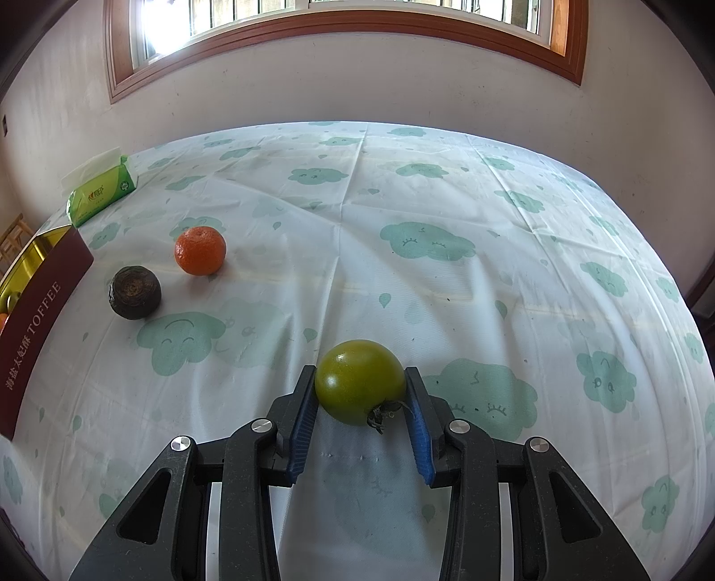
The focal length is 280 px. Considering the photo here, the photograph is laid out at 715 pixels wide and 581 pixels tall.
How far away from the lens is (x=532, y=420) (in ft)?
0.364

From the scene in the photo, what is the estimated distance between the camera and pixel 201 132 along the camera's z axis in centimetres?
63.9

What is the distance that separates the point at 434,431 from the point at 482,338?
3.21 inches

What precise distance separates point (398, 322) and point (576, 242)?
0.750 feet

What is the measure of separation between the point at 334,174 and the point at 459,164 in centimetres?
16.7

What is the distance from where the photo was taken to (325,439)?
0.109 meters

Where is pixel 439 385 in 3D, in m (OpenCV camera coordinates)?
(0.039, 0.040, 0.125)

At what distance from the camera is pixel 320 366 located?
10.8cm

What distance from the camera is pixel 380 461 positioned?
4.06 inches

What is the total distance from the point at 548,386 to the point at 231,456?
0.154 metres

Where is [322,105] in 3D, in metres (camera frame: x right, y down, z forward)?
(-0.095, -0.520, 0.585)

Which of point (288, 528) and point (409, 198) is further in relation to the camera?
point (409, 198)

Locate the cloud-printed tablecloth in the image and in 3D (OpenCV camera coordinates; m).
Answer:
(447,276), at (0.058, -0.017, 0.173)

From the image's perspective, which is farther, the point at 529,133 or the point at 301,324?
the point at 529,133

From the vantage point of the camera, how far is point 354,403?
9.7 centimetres

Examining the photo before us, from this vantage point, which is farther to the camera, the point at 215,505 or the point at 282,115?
the point at 282,115

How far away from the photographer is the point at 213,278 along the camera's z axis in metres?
0.172

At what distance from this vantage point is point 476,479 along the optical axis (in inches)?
2.16
